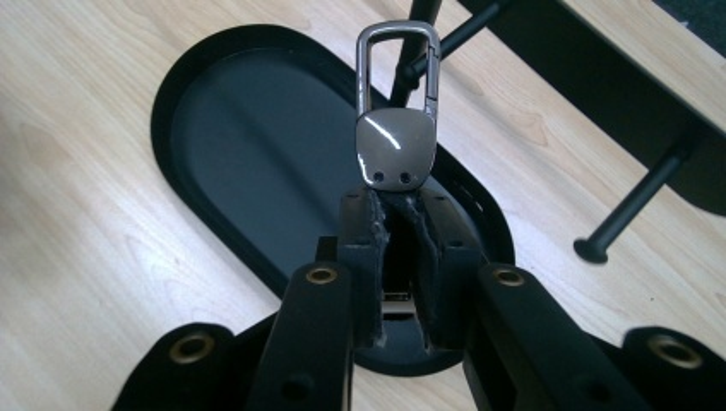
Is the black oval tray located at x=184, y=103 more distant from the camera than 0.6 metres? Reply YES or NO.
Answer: NO
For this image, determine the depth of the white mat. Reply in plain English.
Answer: I can't tell, because I don't see any white mat.
